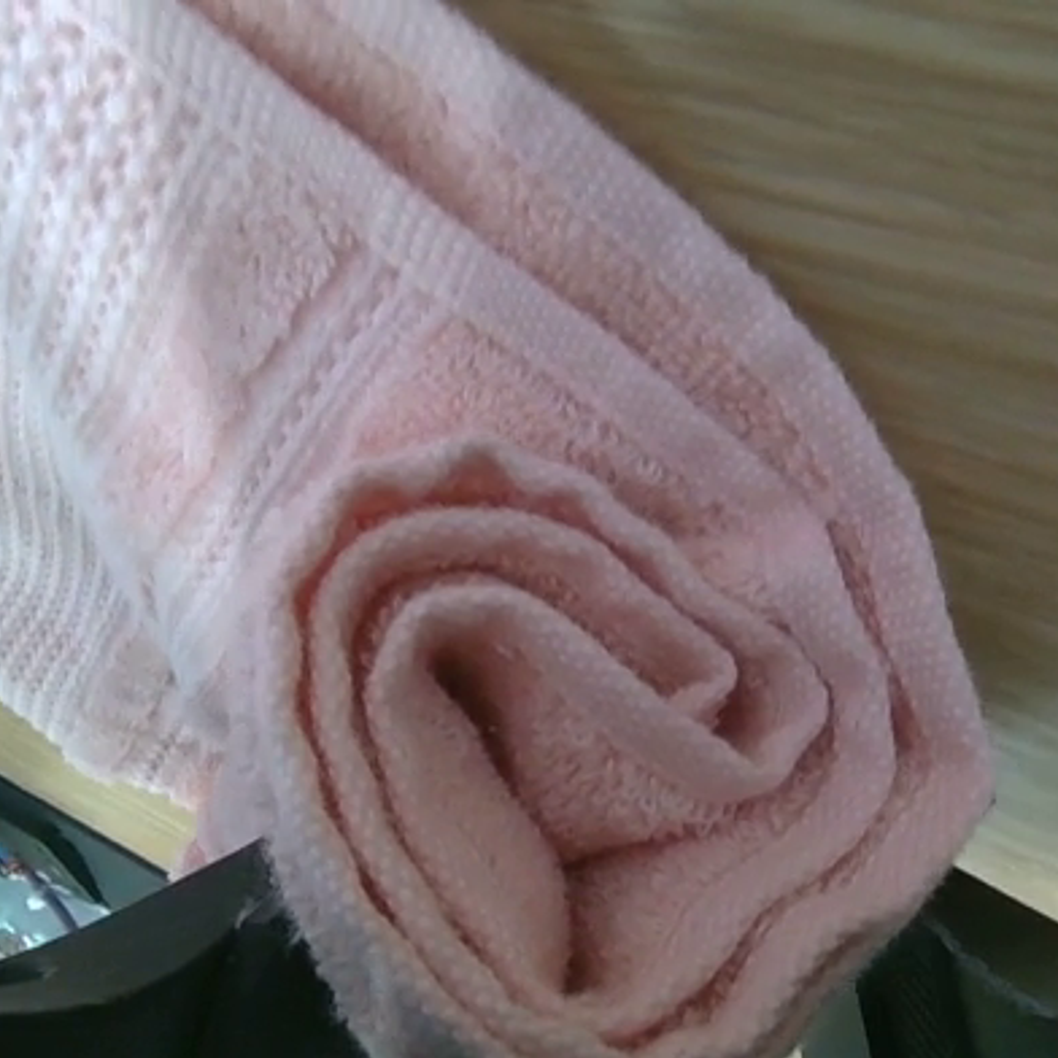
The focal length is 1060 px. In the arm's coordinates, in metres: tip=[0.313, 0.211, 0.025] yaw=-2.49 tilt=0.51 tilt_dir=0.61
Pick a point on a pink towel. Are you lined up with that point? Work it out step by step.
Pink towel: at (249, 379)
Going straight down, the gripper lands at: (646, 694)
Error right in the picture ≈ -0.041 m
Error up in the picture ≈ 0.055 m
Picture right, in the arm's axes = (cos(yaw), sin(yaw)) = (cos(-2.49), sin(-2.49)) = (-0.795, -0.606)
Picture up, in the arm's axes = (-sin(yaw), cos(yaw)) = (0.606, -0.795)
Move = error right · picture right + error up · picture up = -0.041 · (-0.795, -0.606) + 0.055 · (0.606, -0.795) = (0.066, -0.019) m
Target = tip + move = (0.313, 0.211) + (0.066, -0.019) = (0.379, 0.192) m
Distance to move = √(0.066² + (-0.019)²) = 0.069 m
Lined up (within 0.02 m)? 0.069 ≥ 0.02, so no
